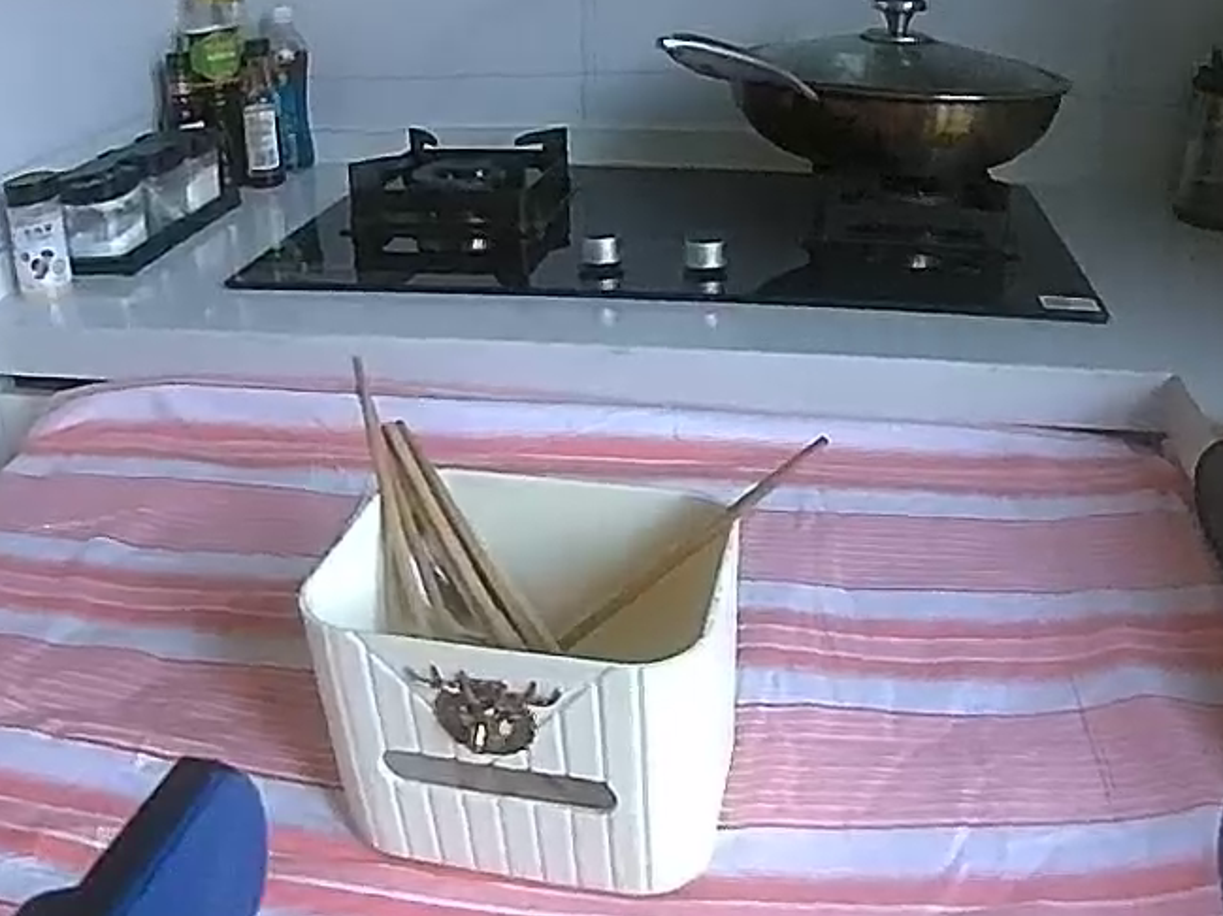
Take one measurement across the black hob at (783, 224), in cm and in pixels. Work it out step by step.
True span ≈ 71.5 cm
Endpoints: (331, 207), (1058, 235)
Span in the image = √((1058 − 331)² + (235 − 207)²) = 728 px
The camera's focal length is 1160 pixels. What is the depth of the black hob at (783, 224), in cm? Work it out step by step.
Depth = focal length × true span ÷ span in the image = 1160 × 71.5 ÷ 728 = 113.9 cm
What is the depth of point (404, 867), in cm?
46.0
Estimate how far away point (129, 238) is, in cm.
100.4
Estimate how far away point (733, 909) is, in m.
0.448
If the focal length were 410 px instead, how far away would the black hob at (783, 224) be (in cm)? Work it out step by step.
Depth = focal length × true span ÷ span in the image = 410 × 71.5 ÷ 728 = 40.3 cm
